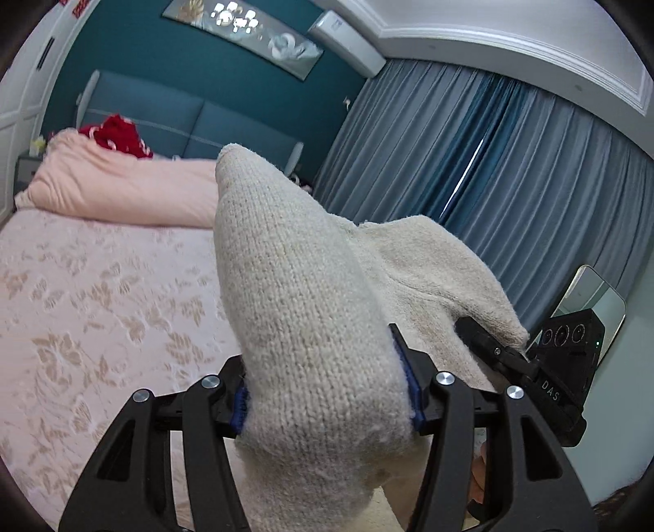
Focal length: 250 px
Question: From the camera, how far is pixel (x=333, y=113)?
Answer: Maybe 229.4 cm.

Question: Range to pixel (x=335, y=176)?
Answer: I'd say 243.8 cm.

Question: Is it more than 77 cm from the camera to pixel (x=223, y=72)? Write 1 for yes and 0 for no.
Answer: 1

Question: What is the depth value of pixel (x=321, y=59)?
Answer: Pixel (x=321, y=59) sits about 186.6 cm away.

